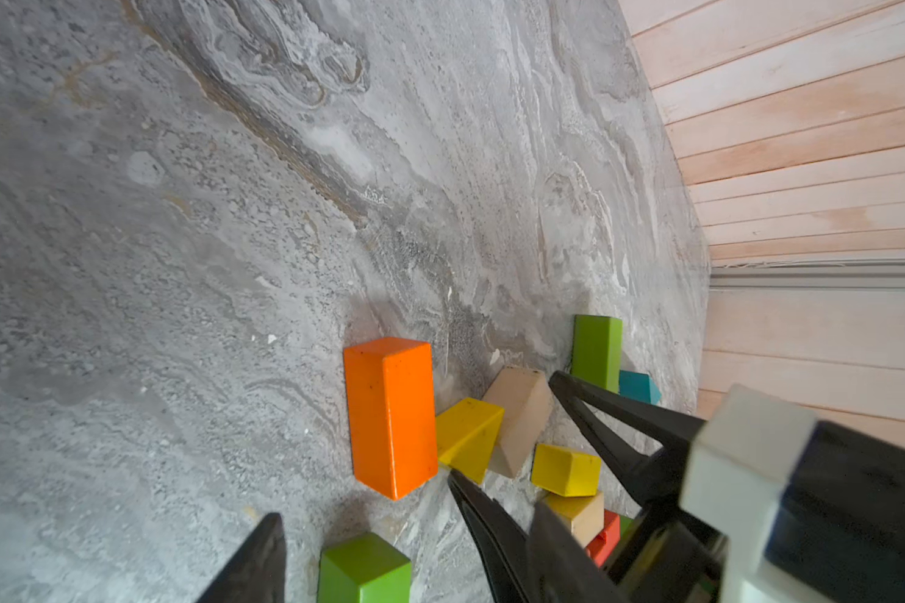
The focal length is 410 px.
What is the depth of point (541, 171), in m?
0.30
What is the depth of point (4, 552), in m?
0.11
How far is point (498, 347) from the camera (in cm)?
27.3
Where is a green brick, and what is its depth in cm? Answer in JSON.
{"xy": [365, 588], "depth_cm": 16.1}
